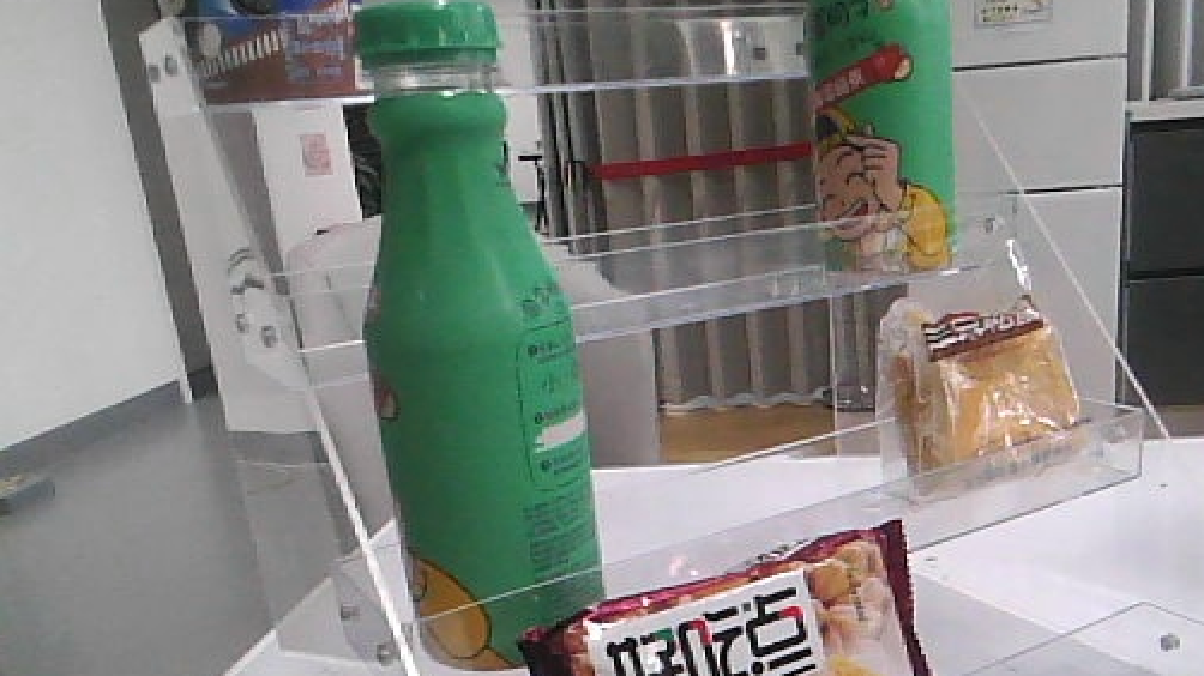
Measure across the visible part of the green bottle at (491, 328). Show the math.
Actual size ≈ 6.4 cm
Opposite edges: (365, 346), (571, 317)
Apparent size = sqrt((571 - 365)^2 + (346 - 317)^2) = 208 px
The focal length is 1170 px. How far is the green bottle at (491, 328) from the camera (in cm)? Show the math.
Distance = focal length * actual size / apparent size = 1170 * 6.4 / 208 = 36.0 cm
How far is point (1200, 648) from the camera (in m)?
0.578
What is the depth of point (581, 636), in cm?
35.3
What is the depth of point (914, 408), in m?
0.509
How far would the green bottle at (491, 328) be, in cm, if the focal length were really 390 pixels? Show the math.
Distance = focal length * actual size / apparent size = 390 * 6.4 / 208 = 12.0 cm
